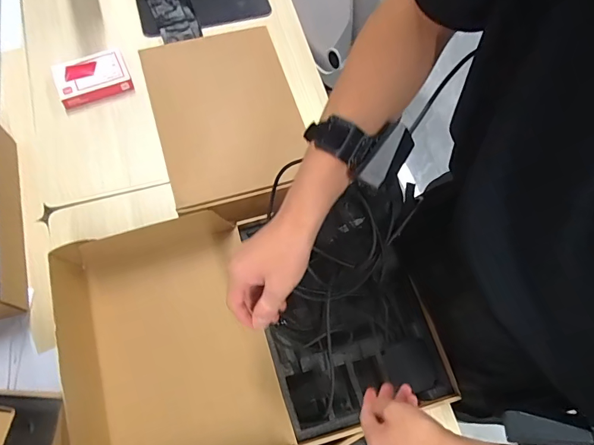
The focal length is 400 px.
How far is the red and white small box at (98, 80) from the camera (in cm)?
82.2
